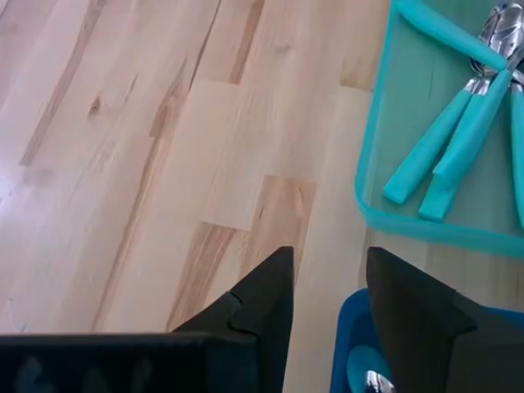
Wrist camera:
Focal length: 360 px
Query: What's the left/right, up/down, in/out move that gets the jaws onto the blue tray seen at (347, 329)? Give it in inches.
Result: right 0.9; down 4.4; forward 4.1
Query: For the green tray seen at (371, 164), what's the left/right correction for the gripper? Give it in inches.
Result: right 1.9
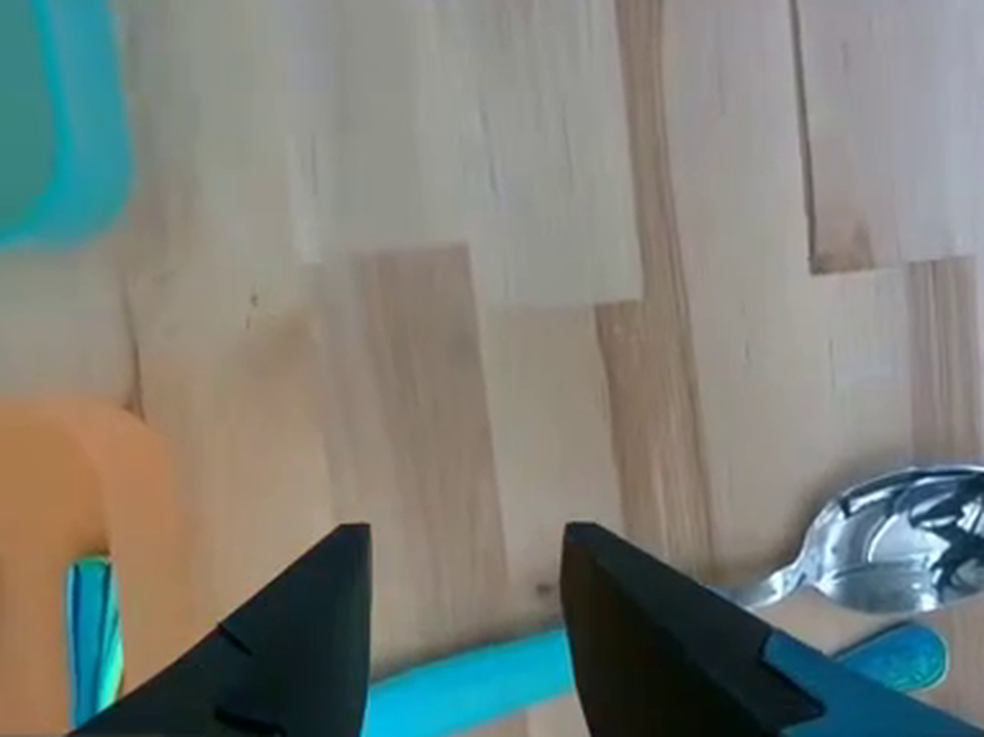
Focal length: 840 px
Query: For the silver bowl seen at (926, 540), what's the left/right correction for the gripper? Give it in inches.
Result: right 4.7
